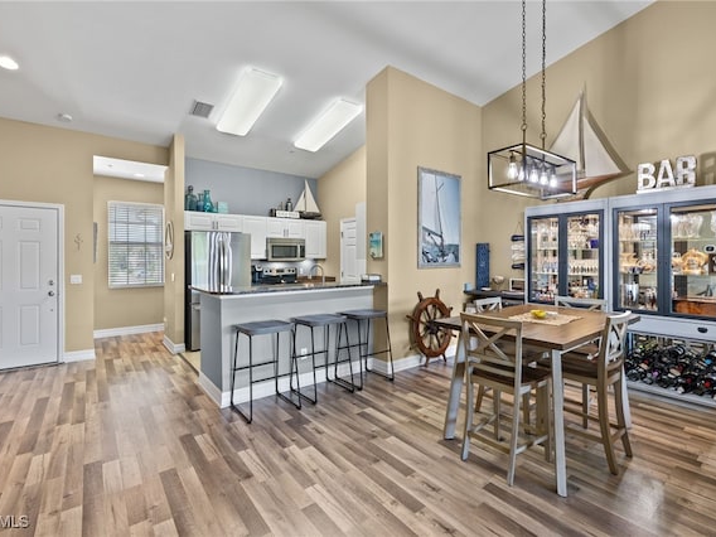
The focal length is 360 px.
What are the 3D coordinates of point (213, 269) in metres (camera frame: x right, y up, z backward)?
(-2.17, -0.01, -5.37)

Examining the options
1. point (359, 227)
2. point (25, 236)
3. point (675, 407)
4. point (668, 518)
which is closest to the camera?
point (668, 518)

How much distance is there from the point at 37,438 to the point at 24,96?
12.0 feet

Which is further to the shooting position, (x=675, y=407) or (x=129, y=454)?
(x=675, y=407)

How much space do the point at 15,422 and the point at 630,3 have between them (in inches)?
279

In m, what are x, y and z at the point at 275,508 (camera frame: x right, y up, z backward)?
(-0.46, -1.34, -2.00)

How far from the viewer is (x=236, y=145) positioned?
5730 millimetres

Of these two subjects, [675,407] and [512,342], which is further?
[675,407]

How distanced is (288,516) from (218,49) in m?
4.01

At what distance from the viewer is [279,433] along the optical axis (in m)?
2.86

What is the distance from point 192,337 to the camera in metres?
5.23

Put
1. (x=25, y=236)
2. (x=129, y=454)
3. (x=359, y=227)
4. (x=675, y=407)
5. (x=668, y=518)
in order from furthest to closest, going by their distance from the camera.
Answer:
(x=359, y=227) → (x=25, y=236) → (x=675, y=407) → (x=129, y=454) → (x=668, y=518)

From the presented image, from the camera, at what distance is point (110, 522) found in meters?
1.86

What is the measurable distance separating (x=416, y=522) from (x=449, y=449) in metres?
0.80

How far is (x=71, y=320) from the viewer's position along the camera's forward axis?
4759 millimetres

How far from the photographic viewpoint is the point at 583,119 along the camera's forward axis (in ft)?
14.0

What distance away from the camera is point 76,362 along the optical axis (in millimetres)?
4716

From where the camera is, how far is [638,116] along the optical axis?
402 centimetres

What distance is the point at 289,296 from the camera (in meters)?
3.80

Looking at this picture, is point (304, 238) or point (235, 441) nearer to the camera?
point (235, 441)

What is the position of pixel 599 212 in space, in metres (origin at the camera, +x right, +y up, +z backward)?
(2.56, 0.60, -3.95)

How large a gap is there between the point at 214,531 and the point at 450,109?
5.17m

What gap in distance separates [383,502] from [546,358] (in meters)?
1.74
